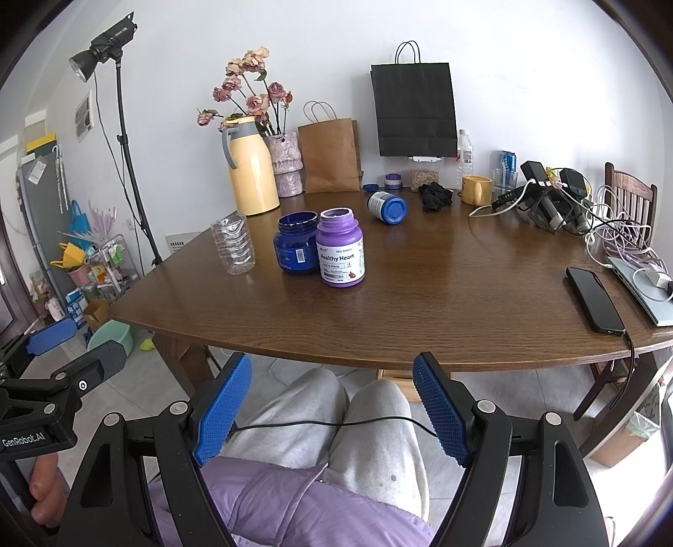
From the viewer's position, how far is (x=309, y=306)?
0.33 m

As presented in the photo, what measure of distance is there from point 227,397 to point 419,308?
10.13 inches

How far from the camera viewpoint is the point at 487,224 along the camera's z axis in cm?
50.8

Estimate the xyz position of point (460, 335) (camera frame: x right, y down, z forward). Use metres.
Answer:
(0.137, 0.055, 0.250)

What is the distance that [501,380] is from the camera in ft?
2.84

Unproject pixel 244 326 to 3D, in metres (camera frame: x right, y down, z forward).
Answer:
(-0.110, 0.053, 0.306)

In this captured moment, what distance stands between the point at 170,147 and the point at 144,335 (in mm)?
1221

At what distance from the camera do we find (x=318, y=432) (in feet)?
1.16

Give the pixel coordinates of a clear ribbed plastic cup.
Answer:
[234,245]

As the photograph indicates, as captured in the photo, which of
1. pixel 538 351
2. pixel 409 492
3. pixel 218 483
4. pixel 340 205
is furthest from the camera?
pixel 340 205

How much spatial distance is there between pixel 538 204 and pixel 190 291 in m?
0.79

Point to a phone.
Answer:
(594, 300)

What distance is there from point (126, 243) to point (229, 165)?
4.732 ft

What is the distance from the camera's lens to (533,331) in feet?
0.75

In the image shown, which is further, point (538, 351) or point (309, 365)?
point (309, 365)

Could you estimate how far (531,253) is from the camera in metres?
0.38

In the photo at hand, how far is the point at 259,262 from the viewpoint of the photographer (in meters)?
0.46

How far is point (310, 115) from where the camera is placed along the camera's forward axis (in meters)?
0.79

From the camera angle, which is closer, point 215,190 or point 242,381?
point 242,381
